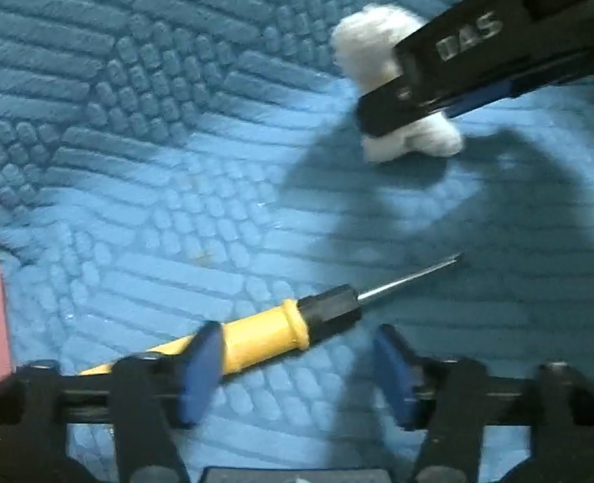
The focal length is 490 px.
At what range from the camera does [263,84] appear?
23.9cm

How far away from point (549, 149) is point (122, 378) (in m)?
0.227

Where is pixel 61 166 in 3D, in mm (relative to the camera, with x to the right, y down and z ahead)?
(-113, -35, 215)

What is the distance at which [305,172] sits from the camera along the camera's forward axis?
9.11 inches

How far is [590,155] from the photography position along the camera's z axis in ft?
0.737

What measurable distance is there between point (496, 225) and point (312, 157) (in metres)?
0.092

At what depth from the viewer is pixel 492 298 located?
0.192 meters

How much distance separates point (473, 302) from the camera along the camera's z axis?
192 mm

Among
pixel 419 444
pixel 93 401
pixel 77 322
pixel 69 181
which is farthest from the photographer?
pixel 69 181

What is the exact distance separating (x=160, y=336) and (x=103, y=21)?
0.132 metres

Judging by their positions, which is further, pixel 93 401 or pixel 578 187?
pixel 578 187

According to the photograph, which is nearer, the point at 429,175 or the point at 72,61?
the point at 72,61

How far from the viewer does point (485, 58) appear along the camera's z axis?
113mm

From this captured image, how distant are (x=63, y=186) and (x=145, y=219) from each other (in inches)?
1.82

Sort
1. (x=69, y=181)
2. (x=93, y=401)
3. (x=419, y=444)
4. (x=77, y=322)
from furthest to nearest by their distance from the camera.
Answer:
1. (x=69, y=181)
2. (x=77, y=322)
3. (x=419, y=444)
4. (x=93, y=401)

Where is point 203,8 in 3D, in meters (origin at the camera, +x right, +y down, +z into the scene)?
(-0.041, -0.101, 0.196)

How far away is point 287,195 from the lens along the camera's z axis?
0.226m

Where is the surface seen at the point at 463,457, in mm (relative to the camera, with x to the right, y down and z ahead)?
(25, 33, 67)

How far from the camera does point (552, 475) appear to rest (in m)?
0.057

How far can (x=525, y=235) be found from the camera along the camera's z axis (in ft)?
0.673

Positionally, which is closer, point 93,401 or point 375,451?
point 93,401

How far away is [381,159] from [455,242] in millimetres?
50

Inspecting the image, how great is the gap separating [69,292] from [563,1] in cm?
21.4
